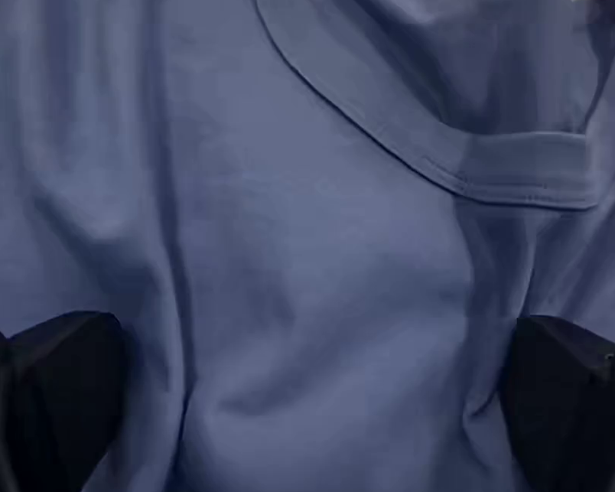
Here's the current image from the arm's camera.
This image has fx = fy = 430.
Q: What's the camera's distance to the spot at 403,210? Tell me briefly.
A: It's roughly 13.7 cm from the lens.
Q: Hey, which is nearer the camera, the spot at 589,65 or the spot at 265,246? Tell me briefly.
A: Closer: the spot at 265,246
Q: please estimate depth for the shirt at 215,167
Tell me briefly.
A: The shirt at 215,167 sits about 13.7 cm away.
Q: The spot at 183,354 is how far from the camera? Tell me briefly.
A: Roughly 12.5 cm.
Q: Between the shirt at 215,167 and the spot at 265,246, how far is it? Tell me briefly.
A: Best guess: 3.1 cm.
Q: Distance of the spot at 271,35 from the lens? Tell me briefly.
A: 14.9 cm.
